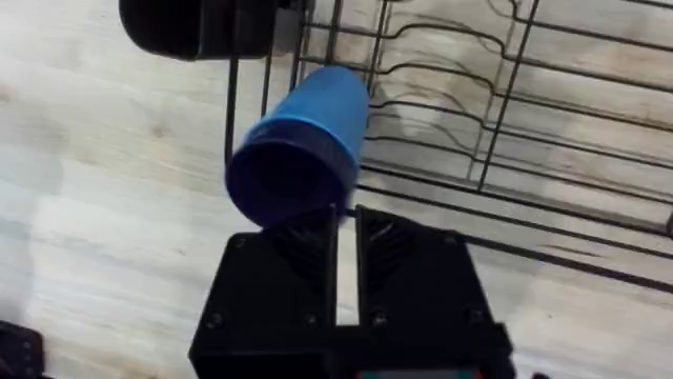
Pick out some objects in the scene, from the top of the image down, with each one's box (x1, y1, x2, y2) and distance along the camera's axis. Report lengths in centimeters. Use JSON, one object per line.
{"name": "black wire dish rack", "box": [261, 0, 673, 294], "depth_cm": 31.3}
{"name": "blue plastic cup", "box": [225, 66, 369, 227], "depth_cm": 22.2}

